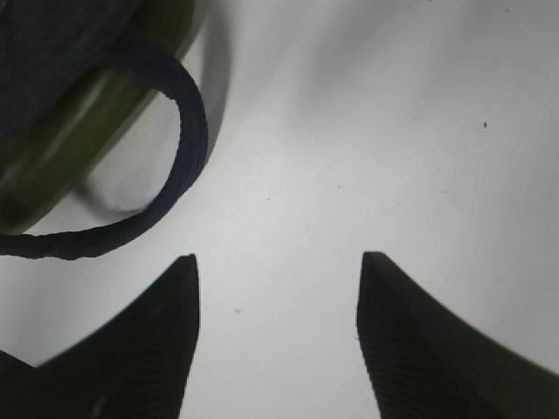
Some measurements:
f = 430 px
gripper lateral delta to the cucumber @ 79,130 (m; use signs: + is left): 0.087
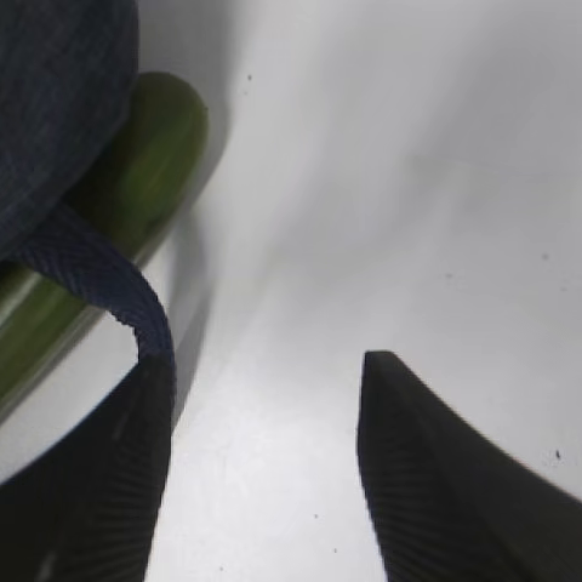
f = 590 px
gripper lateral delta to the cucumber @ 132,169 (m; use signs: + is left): 0.035
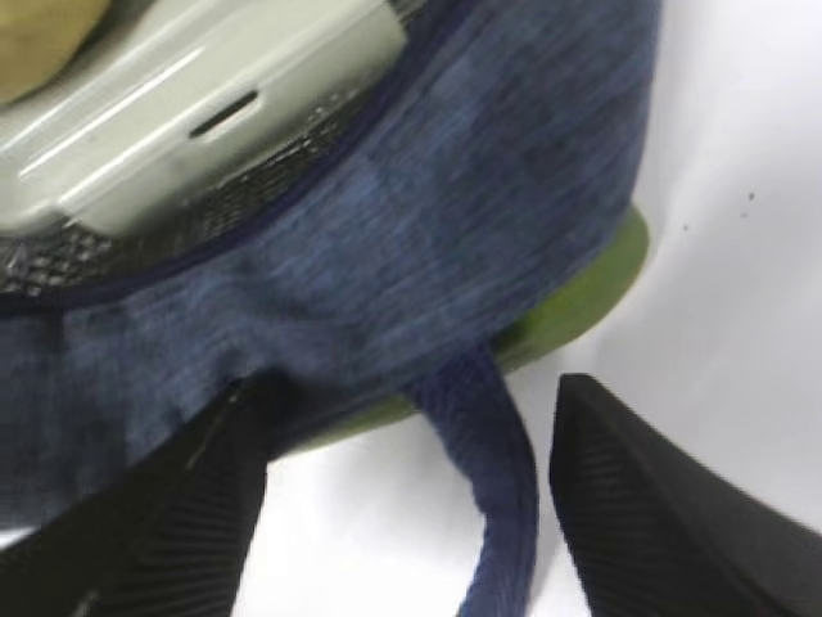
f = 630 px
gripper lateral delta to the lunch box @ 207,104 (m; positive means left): 0.044
